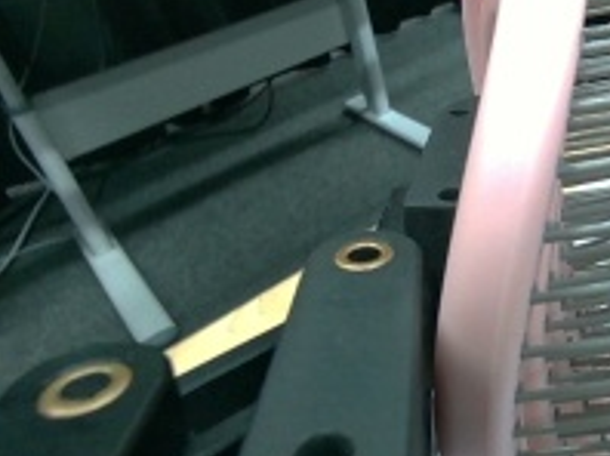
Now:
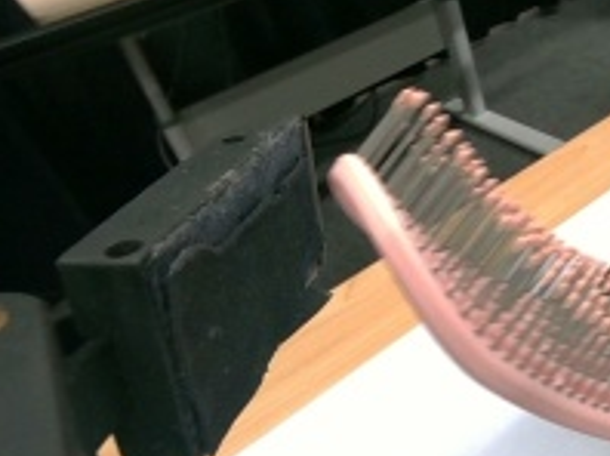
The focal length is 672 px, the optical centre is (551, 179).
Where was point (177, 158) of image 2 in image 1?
[29, 150]
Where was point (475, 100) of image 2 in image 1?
[379, 98]
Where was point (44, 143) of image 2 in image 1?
out of view
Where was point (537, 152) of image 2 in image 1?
hidden
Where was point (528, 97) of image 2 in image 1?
[436, 98]
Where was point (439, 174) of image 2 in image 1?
moved
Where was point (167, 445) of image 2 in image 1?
on the gripper
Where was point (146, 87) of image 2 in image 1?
out of view
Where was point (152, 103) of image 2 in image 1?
out of view
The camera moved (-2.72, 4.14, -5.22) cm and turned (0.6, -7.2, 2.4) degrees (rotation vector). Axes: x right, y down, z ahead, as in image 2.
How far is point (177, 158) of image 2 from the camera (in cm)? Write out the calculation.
Same point in image 1: (29, 150)
Lens distortion: too large to triangulate
Depth ~ 148.8 cm
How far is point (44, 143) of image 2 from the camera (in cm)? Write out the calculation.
Same point in image 1: out of view, so can't triangulate
Depth ~ 134.8 cm
